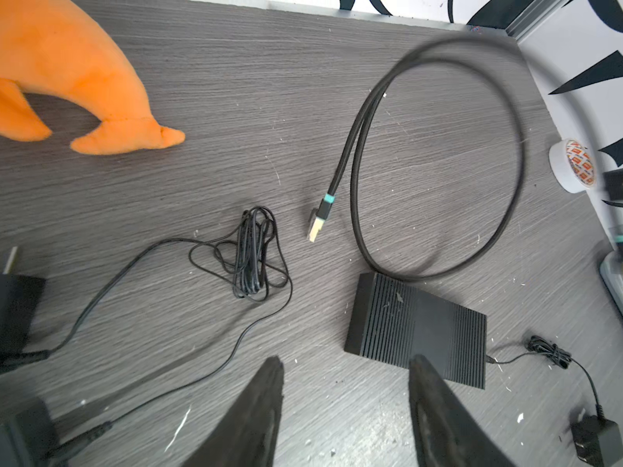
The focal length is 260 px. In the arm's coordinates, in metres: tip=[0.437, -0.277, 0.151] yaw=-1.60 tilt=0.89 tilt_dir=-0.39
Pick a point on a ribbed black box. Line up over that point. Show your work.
Ribbed black box: at (403, 322)
Going straight down, the gripper lands at: (274, 347)
Offset right in the picture: about 0.107 m
Offset up in the picture: about 0.017 m
Picture right, in the arm's axes = (cos(yaw), sin(yaw)) = (cos(-1.60), sin(-1.60)) = (-0.029, -1.000)
Picture up, in the arm's axes = (-sin(yaw), cos(yaw)) = (1.000, -0.029)
Move = offset right * picture right + offset up * picture up = 0.107 * (-0.029, -1.000) + 0.017 * (1.000, -0.029) = (0.014, -0.107) m
Goal = tip + move = (0.437, -0.277) + (0.014, -0.107) = (0.451, -0.384) m
Distance to move = sqrt(0.014^2 + (-0.107)^2) = 0.108 m
Lined up before moving (within 0.02 m)? 0.108 >= 0.02, so no
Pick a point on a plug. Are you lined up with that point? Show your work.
Plug: at (597, 440)
Going straight down, the gripper lands at: (274, 347)
Offset right in the picture: about 0.371 m
Offset up in the picture: about -0.105 m
Picture right, in the arm's axes = (cos(yaw), sin(yaw)) = (cos(-1.60), sin(-1.60)) = (-0.029, -1.000)
Picture up, in the arm's axes = (-sin(yaw), cos(yaw)) = (1.000, -0.029)
Move = offset right * picture right + offset up * picture up = 0.371 * (-0.029, -1.000) + (-0.105) * (1.000, -0.029) = (-0.116, -0.368) m
Goal = tip + move = (0.437, -0.277) + (-0.116, -0.368) = (0.321, -0.645) m
Distance to move = sqrt((-0.116)^2 + (-0.368)^2) = 0.386 m
Lined up (within 0.02 m)? 0.386 >= 0.02, so no
